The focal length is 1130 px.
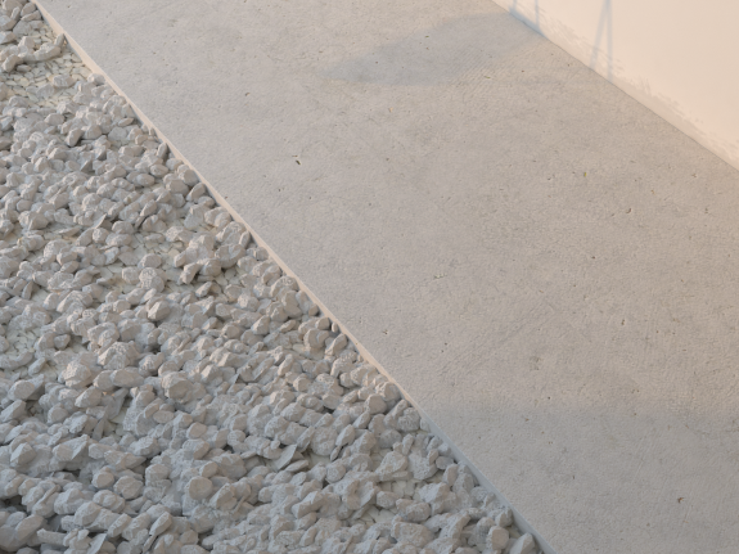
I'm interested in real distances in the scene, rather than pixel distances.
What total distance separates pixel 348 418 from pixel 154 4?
173cm

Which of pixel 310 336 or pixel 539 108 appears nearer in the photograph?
pixel 310 336

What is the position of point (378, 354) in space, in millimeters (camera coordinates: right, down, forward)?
(19, 164, 2420)

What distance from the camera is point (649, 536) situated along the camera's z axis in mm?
2023

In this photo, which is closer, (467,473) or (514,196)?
(467,473)

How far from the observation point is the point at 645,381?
2.31m

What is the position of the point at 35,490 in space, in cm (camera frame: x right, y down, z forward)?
(-64, 41, 219)

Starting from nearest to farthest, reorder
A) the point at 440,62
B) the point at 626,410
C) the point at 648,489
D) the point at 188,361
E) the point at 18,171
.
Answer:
the point at 648,489 < the point at 626,410 < the point at 188,361 < the point at 18,171 < the point at 440,62

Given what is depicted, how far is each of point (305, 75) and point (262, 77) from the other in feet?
0.38

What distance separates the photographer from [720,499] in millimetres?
2074

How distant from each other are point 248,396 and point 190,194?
70 cm

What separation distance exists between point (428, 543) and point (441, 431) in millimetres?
248

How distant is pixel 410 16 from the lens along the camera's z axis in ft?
11.2

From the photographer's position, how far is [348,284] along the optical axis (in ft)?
8.49

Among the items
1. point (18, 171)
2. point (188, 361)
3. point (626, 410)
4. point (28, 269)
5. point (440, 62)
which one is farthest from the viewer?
point (440, 62)

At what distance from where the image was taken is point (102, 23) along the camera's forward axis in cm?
348

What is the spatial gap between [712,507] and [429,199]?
108 cm

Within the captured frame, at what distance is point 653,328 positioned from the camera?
2.42 m

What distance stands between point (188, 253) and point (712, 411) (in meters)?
1.27

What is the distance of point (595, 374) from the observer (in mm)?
2333

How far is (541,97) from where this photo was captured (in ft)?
10.1

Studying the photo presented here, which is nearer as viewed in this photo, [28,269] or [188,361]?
[188,361]

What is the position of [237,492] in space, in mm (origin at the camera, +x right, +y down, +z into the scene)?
(-255, 415, 2182)
